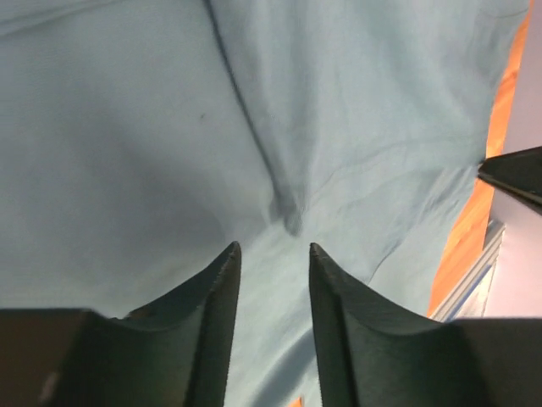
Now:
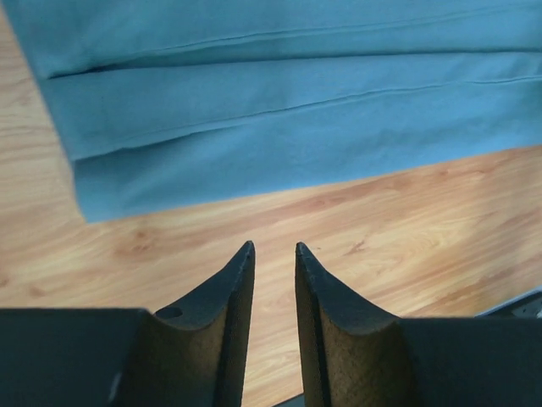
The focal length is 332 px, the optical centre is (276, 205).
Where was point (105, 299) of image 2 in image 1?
out of view
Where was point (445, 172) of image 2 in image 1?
hidden
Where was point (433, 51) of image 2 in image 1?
out of view
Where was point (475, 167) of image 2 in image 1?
hidden
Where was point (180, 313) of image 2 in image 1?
on the gripper
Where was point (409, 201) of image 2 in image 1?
out of view
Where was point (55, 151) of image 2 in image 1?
out of view
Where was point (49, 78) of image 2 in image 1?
out of view
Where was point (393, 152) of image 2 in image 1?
out of view
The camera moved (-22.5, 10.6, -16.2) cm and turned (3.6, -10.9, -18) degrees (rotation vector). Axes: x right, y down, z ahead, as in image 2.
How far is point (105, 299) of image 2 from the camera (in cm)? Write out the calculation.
In image 1: out of view, so can't triangulate
Depth ≈ 24.6 cm
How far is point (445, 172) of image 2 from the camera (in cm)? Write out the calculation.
In image 1: hidden, so can't triangulate
Depth ≈ 32.0 cm
